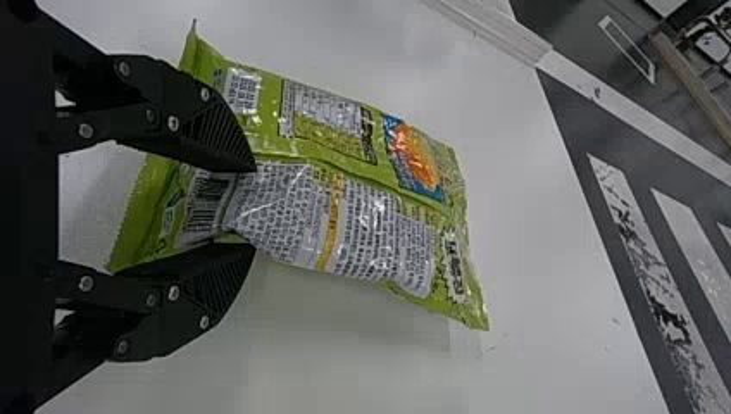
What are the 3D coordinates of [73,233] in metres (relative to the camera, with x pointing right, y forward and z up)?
(-0.153, 0.190, -0.015)

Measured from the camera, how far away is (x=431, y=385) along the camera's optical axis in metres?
0.24

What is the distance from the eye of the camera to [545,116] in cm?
56.9

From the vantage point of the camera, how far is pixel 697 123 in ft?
16.29

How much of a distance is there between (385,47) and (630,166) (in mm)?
3093

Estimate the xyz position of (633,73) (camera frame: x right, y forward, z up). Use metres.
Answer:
(3.240, 4.586, 1.634)

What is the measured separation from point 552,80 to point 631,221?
127.9 centimetres

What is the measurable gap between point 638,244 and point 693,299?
18.03 inches

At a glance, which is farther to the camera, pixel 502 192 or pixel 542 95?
pixel 542 95

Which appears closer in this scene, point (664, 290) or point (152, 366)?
point (152, 366)

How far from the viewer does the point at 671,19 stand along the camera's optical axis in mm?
8025

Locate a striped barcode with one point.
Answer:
(207, 204)

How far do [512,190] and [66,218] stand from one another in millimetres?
387

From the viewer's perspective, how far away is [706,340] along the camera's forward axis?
6.670 feet

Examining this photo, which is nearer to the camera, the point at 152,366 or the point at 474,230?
the point at 152,366

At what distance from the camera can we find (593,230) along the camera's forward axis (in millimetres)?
459

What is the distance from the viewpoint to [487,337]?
288 mm

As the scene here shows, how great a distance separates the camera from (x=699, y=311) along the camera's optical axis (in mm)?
2172
